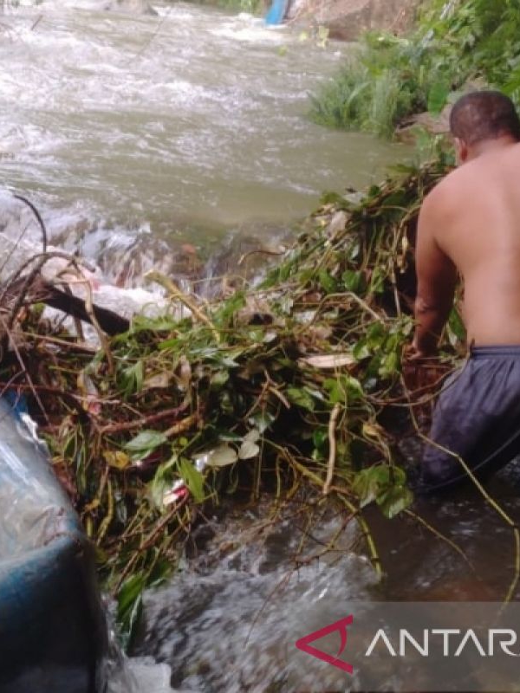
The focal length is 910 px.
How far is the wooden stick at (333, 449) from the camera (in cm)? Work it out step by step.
Opposite edges: (335, 404), (326, 494)
True size ≈ 27.0 cm
Size in the image = √((335 - 326)² + (494 - 404)²) = 90 px
Depth = focal length · true size / size in the image = 910 · 27.0 / 90 = 273.0 cm
